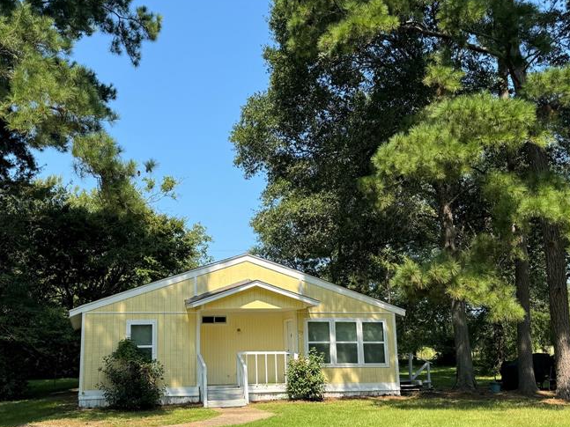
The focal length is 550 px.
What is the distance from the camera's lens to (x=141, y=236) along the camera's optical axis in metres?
22.2

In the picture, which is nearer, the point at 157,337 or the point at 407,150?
the point at 407,150

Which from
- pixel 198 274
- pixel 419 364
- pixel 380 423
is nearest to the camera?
pixel 380 423

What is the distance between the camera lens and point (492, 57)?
49.8 feet

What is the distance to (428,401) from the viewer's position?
13551 millimetres

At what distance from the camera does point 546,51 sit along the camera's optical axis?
12.5 m

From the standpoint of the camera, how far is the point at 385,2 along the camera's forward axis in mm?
12131

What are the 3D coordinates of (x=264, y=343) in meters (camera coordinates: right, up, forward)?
(-0.60, -3.80, 15.88)

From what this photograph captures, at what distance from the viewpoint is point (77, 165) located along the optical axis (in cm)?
1130

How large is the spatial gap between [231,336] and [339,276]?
6757 millimetres

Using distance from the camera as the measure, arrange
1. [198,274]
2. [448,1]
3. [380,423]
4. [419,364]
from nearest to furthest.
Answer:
1. [380,423]
2. [448,1]
3. [198,274]
4. [419,364]

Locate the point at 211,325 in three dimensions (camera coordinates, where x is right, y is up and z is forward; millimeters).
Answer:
(-2093, -3191, 15448)

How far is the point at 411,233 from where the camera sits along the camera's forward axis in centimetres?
1916

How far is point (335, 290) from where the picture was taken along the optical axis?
15808mm

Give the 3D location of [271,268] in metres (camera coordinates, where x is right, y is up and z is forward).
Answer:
(-0.40, -1.57, 15.71)

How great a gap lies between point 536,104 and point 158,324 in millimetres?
10006

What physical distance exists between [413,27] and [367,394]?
380 inches

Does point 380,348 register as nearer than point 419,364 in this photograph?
Yes

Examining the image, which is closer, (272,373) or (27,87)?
(27,87)

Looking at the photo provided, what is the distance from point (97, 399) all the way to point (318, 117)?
34.2ft

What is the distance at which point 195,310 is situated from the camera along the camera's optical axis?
14.3 m

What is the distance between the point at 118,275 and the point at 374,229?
10830 millimetres

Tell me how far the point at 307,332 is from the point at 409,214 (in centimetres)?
547
